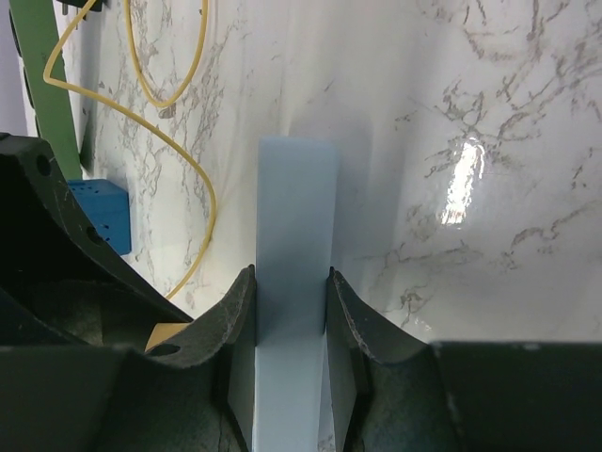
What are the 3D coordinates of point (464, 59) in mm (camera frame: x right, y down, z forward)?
(52, -52, 114)

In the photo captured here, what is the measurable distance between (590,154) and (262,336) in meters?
0.114

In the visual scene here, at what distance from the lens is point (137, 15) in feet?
0.851

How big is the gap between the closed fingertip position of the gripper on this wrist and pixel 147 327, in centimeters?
6.9

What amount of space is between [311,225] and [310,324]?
0.037 meters

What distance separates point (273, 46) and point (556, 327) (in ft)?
0.517

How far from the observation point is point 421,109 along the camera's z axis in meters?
0.126

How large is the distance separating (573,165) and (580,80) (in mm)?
22

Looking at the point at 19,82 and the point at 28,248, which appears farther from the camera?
the point at 19,82

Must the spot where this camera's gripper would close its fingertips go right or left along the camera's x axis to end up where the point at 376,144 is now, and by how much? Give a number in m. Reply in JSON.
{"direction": "right", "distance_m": 0.032}

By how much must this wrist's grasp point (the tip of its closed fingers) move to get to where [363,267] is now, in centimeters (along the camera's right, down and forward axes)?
(2.9, -0.4, 0.6)

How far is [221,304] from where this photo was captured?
10.5cm

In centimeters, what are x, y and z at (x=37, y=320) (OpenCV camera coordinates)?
(-7.9, 2.8, 10.9)

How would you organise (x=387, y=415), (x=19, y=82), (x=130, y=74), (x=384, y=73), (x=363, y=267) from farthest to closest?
1. (x=19, y=82)
2. (x=130, y=74)
3. (x=363, y=267)
4. (x=384, y=73)
5. (x=387, y=415)

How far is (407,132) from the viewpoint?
0.131 meters

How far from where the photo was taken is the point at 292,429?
0.480 feet

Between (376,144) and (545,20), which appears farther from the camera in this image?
(376,144)

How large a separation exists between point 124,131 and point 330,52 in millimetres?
226

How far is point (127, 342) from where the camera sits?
0.530 ft

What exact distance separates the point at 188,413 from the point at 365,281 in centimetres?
11.1

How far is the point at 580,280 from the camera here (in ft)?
0.334

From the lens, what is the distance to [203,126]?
22.2 cm

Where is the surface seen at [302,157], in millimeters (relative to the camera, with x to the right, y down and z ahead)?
(1, -22, 120)

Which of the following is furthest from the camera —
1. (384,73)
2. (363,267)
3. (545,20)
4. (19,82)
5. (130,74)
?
(19,82)

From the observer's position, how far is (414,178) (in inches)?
5.20

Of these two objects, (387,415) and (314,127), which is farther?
(314,127)

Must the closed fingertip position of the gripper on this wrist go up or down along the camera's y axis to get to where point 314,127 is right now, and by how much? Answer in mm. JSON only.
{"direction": "up", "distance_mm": 64}
